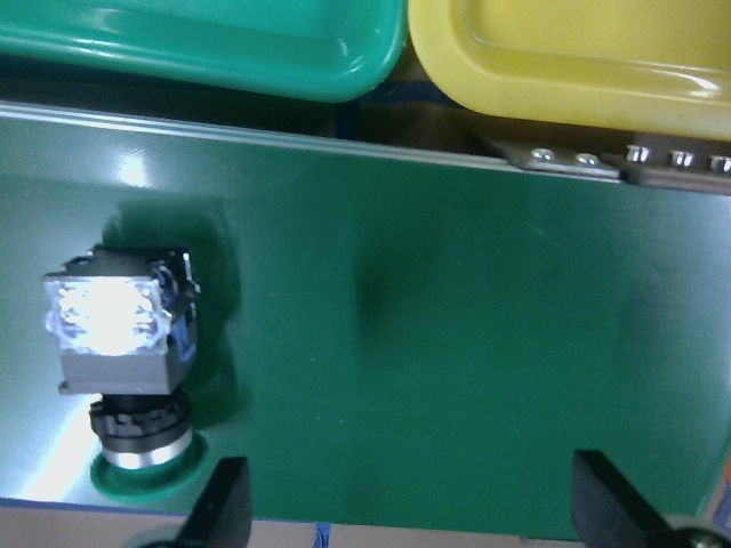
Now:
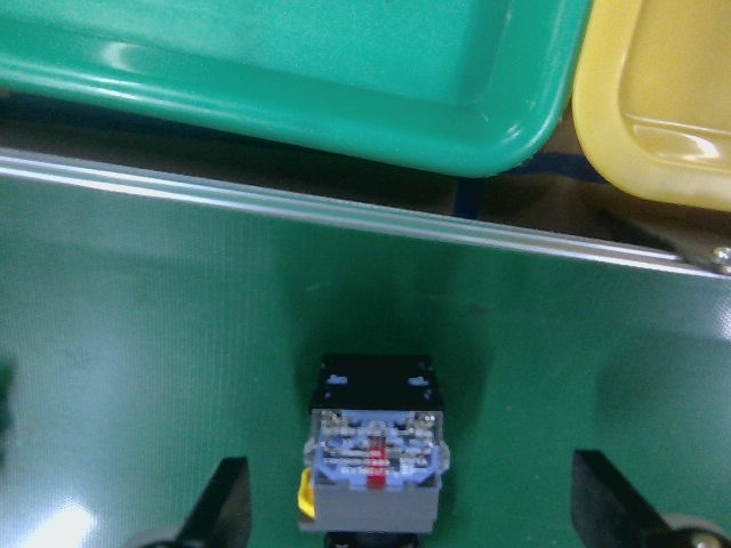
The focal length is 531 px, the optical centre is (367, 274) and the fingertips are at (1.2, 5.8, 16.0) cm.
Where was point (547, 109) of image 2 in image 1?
[391, 34]
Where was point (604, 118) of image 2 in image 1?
[440, 40]
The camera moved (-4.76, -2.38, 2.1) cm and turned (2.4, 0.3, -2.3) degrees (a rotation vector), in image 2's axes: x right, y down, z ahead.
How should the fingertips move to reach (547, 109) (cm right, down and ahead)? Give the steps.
Match in image 1: (391, 34)
Lens distortion: small
With the camera's turn undone = (391, 34) rotated by (-2.4, -0.3, 2.3) degrees = (397, 61)
Disparity in x = 397 - 547 = -150 px
Pixels from centre = 397 - 367 = 30 px
Depth = (focal length × move right - pixels from centre × move ahead) / disparity = (531 × (-4.76) - 30 × 2.1) / (-150) = (-2527.56 - 63) / (-150) = -2590.56 / (-150) = 17.3 cm
Right of the camera = (x - centre x) × depth / focal length = (547 - 367) × 17.3 / 531 = 5.9 cm
Down from the camera = (y - centre y) × depth / focal length = (109 - 274) × 17.3 / 531 = -5.4 cm
From the fingertips = (right, down, depth) - fingertips = (5.9, -5.4, 17.3) - (1.2, 5.8, 16.0) = (4.7, -11.2, 1.3) cm
Is that point where the fingertips would close? no
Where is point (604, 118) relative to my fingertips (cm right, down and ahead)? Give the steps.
Match in image 1: (440, 40)
Lens distortion: small
With the camera's turn undone = (440, 40) rotated by (-2.4, -0.3, 2.3) degrees = (445, 69)
Disparity in x = 445 - 604 = -159 px
Pixels from centre = 445 - 367 = 78 px
Depth = (focal length × move right - pixels from centre × move ahead) / disparity = (531 × (-4.76) - 78 × 2.1) / (-159) = (-2527.56 - 163.8) / (-159) = -2691.36 / (-159) = 16.9 cm
Right of the camera = (x - centre x) × depth / focal length = (604 - 367) × 16.9 / 531 = 7.5 cm
Down from the camera = (y - centre y) × depth / focal length = (118 - 274) × 16.9 / 531 = -5.0 cm
From the fingertips = (right, down, depth) - fingertips = (7.5, -5.0, 16.9) - (1.2, 5.8, 16.0) = (6.3, -10.8, 0.9) cm
Is that point where the fingertips would close? no
